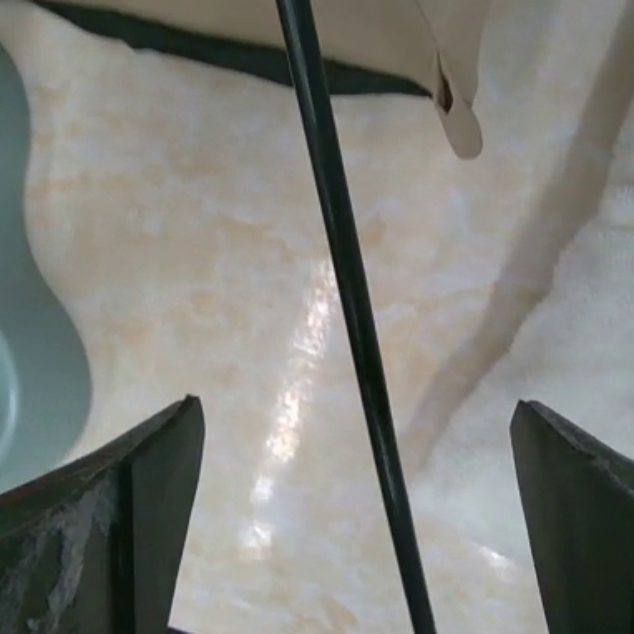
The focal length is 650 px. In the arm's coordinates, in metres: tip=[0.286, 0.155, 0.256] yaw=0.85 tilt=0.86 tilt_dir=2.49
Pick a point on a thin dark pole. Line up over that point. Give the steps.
Thin dark pole: at (296, 30)
Going straight down, the gripper lands at: (394, 351)
Gap right in the image ≈ -0.010 m
Gap up in the image ≈ 0.075 m
Image right, in the arm's axes = (cos(yaw), sin(yaw)) = (cos(0.85), sin(0.85)) = (0.660, 0.751)
Image up, in the arm's axes = (-sin(yaw), cos(yaw)) = (-0.751, 0.660)
Move = gap right × image right + gap up × image up = -0.010 × (0.660, 0.751) + 0.075 × (-0.751, 0.660) = (-0.063, 0.042) m
New position = tip + move = (0.286, 0.155) + (-0.063, 0.042) = (0.223, 0.197) m
Distance to move = √((-0.063)² + 0.042²) = 0.076 m
Lined up before the move (within 0.02 m)? 0.076 ≥ 0.02, so no
